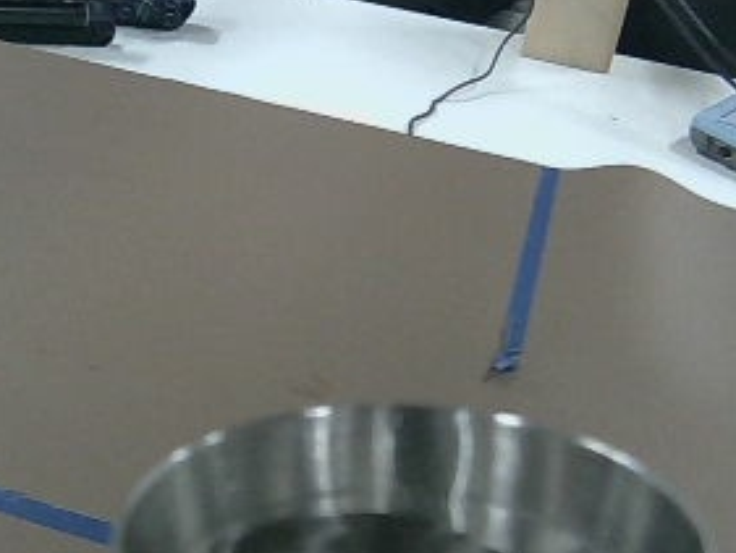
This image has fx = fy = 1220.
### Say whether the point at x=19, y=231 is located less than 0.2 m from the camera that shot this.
No

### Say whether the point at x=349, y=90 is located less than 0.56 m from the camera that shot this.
No

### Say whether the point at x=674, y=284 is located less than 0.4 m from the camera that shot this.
No

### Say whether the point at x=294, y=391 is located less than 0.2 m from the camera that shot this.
No

